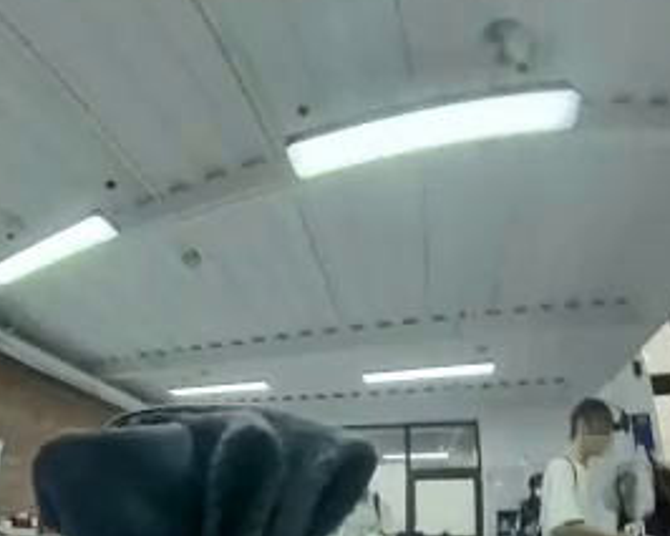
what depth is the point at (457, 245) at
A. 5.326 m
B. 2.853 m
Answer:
B.
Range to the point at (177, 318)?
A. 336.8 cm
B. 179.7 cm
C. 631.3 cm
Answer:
A.
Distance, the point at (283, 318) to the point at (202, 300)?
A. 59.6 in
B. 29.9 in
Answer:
B.
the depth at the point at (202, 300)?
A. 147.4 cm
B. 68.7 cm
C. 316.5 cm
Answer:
C.
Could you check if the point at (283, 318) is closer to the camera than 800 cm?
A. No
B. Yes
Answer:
B.
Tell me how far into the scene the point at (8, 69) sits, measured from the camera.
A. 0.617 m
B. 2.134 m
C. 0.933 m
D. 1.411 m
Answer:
D.
